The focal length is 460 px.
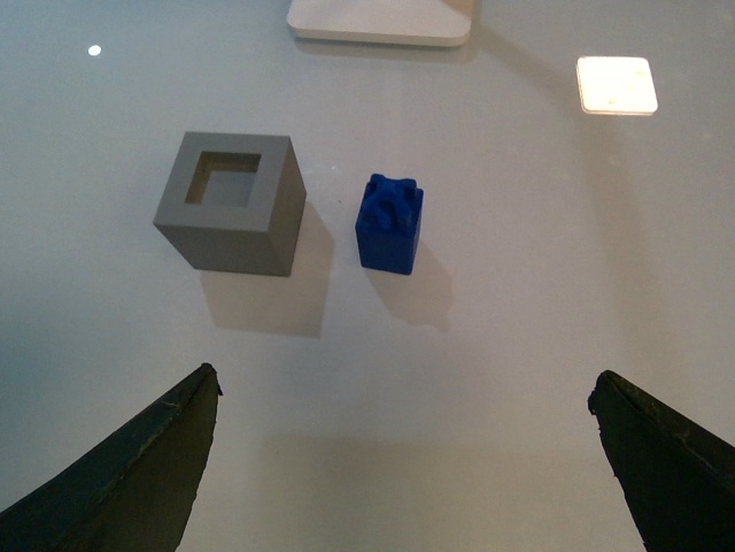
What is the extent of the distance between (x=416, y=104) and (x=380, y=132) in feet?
0.176

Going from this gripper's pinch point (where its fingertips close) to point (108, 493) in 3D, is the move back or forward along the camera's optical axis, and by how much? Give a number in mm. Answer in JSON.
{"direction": "back", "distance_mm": 36}

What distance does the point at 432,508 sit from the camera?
0.298 metres

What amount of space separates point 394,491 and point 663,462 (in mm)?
252

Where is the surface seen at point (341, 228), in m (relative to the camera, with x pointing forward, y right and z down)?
(0.407, -0.023, -0.047)

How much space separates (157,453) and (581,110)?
499mm

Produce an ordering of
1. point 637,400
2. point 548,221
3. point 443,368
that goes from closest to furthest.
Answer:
point 637,400
point 443,368
point 548,221

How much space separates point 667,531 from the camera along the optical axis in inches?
3.10

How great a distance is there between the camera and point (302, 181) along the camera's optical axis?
40.2 centimetres

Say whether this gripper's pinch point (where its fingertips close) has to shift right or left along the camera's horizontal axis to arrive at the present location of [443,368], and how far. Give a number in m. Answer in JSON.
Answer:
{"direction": "right", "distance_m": 0.049}

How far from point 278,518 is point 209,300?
177mm

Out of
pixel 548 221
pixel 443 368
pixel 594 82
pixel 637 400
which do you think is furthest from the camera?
pixel 594 82

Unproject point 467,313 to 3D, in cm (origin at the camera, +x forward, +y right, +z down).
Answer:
(36.1, 7.9, 2.5)

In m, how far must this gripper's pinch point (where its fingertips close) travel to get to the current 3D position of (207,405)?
0.042

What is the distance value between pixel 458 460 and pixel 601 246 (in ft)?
0.709

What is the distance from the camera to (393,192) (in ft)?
1.043

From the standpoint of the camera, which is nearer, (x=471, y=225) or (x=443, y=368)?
(x=443, y=368)

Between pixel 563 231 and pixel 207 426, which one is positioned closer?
pixel 207 426

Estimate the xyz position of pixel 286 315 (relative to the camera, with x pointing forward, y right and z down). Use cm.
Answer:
(37.1, -6.6, 2.8)

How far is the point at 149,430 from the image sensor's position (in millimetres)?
76

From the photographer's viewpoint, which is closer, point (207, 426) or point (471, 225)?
point (207, 426)

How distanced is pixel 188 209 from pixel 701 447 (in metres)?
0.325

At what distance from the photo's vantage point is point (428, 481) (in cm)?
30.5

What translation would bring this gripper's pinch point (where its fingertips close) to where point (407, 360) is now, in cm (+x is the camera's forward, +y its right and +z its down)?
(24.5, 2.2, 3.7)

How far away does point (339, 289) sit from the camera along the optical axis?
380mm

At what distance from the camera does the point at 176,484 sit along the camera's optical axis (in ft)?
0.271

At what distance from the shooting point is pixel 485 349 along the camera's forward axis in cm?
34.6
